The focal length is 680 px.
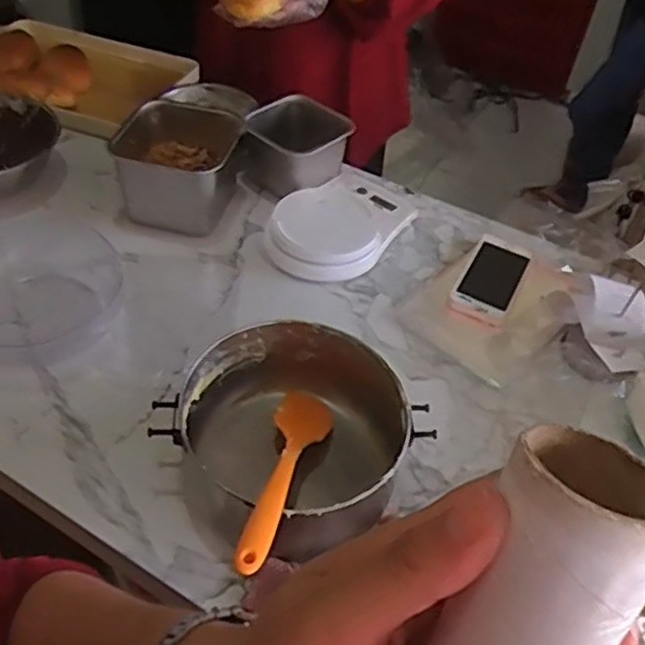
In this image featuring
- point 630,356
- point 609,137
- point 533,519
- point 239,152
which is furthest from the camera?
point 609,137

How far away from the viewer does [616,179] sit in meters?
1.305

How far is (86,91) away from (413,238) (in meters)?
0.571

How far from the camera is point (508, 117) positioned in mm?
2514

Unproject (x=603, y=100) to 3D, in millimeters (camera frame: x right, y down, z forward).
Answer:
(750, -597, 1831)

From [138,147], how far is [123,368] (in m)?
0.289

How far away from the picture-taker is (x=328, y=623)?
183 mm

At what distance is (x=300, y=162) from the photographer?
82.1 centimetres

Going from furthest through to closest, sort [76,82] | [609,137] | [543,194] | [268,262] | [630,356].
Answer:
[543,194]
[609,137]
[76,82]
[268,262]
[630,356]

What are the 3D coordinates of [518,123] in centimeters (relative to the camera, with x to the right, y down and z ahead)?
(71.7, -73.4, 250.1)

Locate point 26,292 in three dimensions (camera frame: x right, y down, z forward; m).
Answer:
(-0.331, -0.033, 0.743)

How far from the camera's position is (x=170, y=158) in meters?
0.838

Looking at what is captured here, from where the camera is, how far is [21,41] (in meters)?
1.089

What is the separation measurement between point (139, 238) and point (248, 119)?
20.6cm

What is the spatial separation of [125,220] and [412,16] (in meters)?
0.512

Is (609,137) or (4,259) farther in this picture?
(609,137)

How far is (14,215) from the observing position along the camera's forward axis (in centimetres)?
82.0

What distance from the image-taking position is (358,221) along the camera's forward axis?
0.785 m

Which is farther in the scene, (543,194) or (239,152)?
(543,194)

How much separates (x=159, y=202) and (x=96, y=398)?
0.818 ft

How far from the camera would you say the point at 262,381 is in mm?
658

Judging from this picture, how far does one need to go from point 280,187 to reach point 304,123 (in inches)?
3.66

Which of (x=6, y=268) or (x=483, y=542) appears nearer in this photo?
(x=483, y=542)
